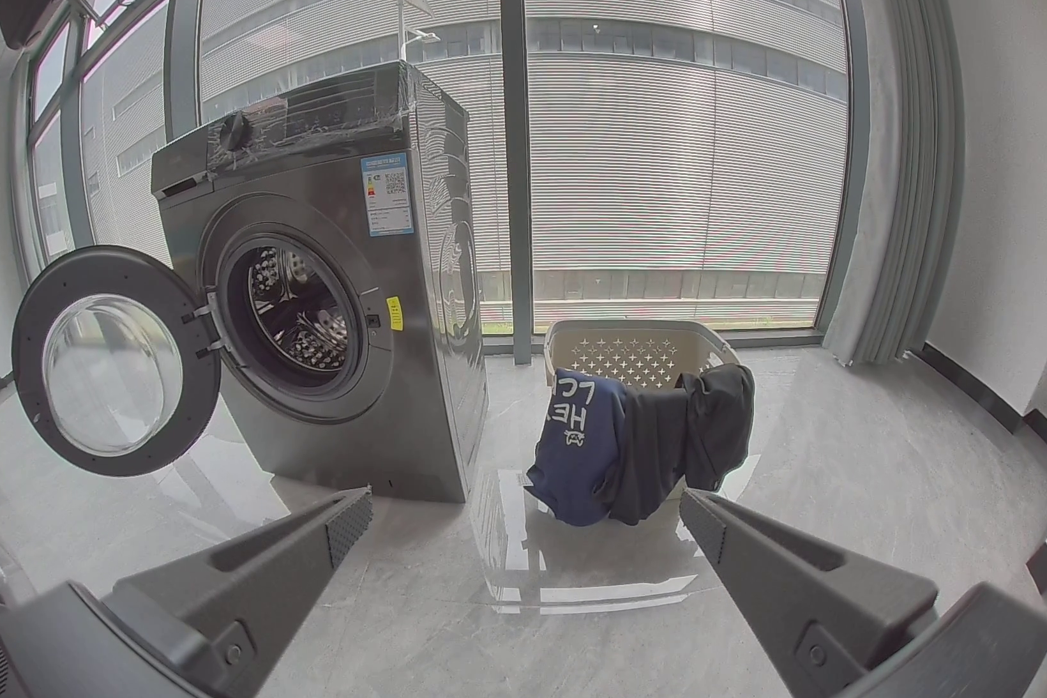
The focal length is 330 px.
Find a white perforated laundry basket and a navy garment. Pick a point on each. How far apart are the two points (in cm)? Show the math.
White perforated laundry basket: at (633, 352), depth ≈ 78.7 cm
Navy garment: at (582, 433), depth ≈ 53.8 cm
Difference across the image ≈ 21.0 cm
Depth difference = 78.7 - 53.8 = 24.9 cm
Total distance = √(difference across the image² + depth difference²) = √(21.0² + 24.9²) = 32.6 cm
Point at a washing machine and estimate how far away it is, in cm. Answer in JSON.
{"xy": [318, 225], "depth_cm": 44.6}
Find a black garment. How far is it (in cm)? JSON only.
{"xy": [692, 430], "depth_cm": 53.2}
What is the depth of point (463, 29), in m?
0.887
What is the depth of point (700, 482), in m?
0.555
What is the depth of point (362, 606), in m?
0.473
